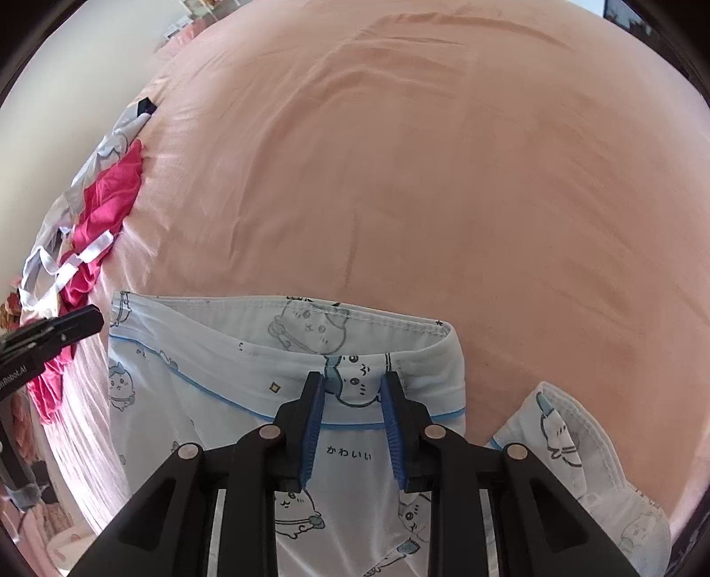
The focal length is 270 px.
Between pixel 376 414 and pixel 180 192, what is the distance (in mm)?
243

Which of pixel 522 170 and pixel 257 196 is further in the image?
pixel 257 196

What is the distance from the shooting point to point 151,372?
150 millimetres

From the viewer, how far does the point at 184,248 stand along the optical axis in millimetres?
179

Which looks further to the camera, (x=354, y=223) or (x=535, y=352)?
(x=354, y=223)

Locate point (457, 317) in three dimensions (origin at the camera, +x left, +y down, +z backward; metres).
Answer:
(-0.048, 0.005, -0.124)

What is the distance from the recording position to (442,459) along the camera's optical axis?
0.067 meters

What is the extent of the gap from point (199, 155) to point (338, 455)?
0.897 ft

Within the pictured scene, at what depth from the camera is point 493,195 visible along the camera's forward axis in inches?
5.14

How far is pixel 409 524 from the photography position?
0.100 m

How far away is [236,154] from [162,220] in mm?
92

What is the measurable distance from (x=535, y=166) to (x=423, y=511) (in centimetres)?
20.1

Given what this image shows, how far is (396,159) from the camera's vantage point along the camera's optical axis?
149 millimetres

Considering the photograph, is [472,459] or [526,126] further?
[526,126]

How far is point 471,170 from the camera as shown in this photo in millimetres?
136

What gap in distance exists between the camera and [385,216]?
0.470ft

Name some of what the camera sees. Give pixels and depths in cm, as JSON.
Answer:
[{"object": "pale blue printed garment", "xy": [231, 382], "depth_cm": 13.2}]

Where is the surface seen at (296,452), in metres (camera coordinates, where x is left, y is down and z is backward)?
(0.018, 0.044, -0.073)
